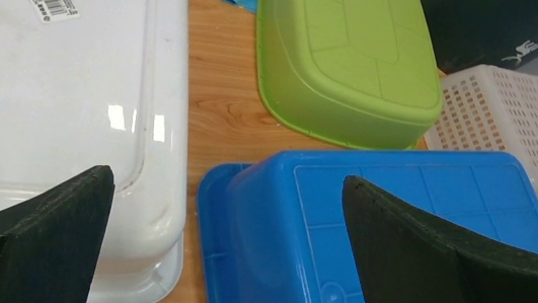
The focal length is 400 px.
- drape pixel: No drape in this image
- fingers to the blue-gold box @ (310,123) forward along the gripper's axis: Not in frame
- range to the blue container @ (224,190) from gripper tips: 10.4 in
